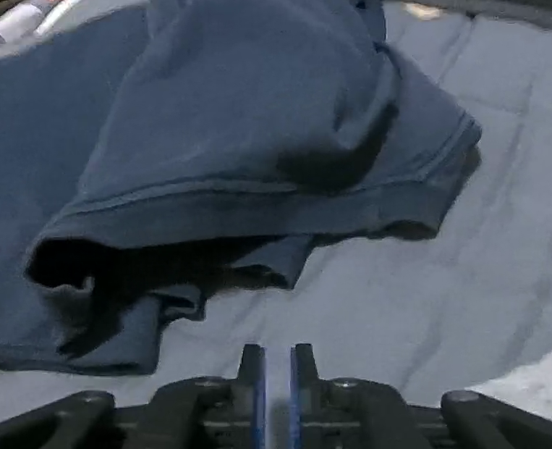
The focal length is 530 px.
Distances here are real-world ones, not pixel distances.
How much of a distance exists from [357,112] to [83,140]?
15.9 cm

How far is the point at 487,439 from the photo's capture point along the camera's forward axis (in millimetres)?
71

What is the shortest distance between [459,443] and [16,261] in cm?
21.9

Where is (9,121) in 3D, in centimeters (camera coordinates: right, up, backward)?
(-17.6, 6.8, -31.9)

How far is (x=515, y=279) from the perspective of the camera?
21.5 cm

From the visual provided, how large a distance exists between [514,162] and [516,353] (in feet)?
0.362

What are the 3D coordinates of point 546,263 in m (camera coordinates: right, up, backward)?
(0.121, -0.017, -0.218)

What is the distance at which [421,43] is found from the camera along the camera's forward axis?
1.113 ft

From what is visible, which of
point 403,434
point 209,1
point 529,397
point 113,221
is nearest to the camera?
point 403,434

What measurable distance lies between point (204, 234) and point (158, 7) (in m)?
0.202

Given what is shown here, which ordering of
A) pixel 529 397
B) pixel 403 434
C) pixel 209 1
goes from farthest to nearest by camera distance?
pixel 209 1 → pixel 529 397 → pixel 403 434

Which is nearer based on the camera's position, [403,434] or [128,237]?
[403,434]

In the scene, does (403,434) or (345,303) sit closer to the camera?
(403,434)

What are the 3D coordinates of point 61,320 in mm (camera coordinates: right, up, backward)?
(-85, -38, -198)

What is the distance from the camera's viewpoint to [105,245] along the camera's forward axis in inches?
7.93

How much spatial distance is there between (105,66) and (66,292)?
0.215 metres

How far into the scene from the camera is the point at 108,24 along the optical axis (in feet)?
1.272

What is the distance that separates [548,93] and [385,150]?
0.135 meters

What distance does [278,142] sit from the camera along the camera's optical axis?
0.215m

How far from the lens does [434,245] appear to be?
0.232 m

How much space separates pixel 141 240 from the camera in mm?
196

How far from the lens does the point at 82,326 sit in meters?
0.203

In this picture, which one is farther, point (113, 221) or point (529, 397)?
point (113, 221)
